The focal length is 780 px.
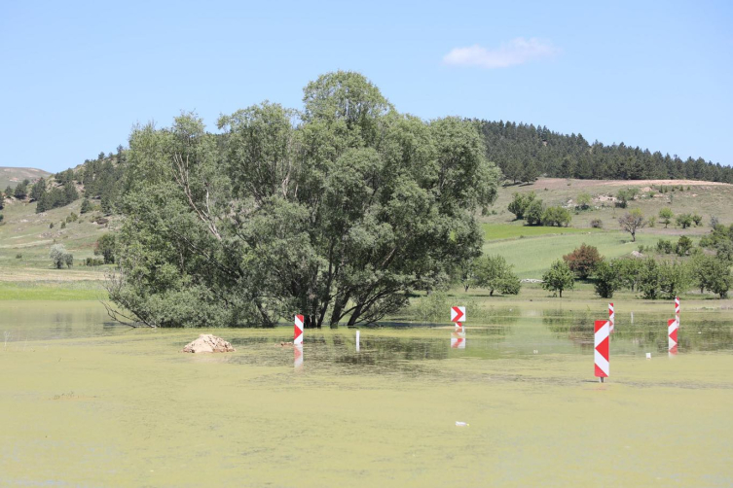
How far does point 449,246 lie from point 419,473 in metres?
29.0

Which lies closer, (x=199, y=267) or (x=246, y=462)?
(x=246, y=462)

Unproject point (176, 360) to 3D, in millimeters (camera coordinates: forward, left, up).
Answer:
(20312, 4965, -3043)

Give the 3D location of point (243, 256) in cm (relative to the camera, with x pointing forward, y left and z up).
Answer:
(3447, 544, -54)

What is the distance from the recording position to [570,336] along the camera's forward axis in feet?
93.4

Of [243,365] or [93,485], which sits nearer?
[93,485]

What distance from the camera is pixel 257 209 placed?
122ft

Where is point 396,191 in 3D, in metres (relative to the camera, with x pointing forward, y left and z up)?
(34.69, -1.35, 2.33)

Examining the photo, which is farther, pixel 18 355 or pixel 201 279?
pixel 201 279

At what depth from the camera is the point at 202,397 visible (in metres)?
14.0

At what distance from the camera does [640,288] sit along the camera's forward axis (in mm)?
71000

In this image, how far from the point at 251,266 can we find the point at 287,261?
1.81 meters

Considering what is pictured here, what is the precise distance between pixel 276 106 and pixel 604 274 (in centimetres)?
4656

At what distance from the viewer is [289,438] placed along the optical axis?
1038 cm

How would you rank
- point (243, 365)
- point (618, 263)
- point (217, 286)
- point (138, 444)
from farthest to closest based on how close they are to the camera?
point (618, 263), point (217, 286), point (243, 365), point (138, 444)

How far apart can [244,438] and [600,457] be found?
14.9 feet

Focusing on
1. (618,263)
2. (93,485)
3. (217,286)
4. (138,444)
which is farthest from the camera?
(618,263)

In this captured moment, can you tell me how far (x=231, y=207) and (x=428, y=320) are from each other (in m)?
11.0

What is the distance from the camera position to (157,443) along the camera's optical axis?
33.2ft

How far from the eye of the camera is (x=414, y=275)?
120ft

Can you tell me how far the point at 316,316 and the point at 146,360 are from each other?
54.4 ft

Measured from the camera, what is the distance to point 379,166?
112ft

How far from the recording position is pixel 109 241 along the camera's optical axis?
3991cm
